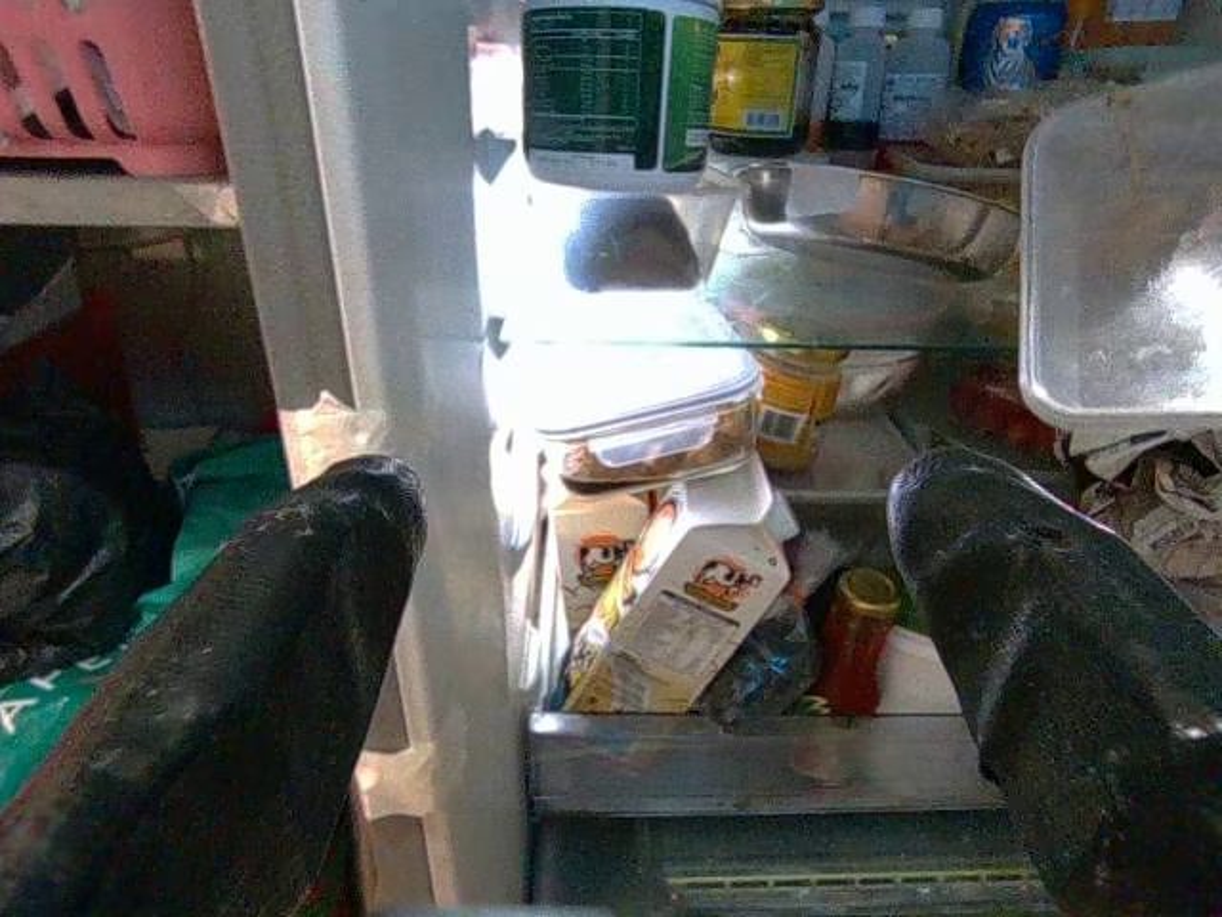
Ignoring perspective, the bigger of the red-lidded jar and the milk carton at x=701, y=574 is the milk carton.
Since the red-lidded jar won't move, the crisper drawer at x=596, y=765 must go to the right in the image to meet it.
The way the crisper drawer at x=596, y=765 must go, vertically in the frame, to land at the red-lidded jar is up.
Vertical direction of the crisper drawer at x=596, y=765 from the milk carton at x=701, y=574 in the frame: down
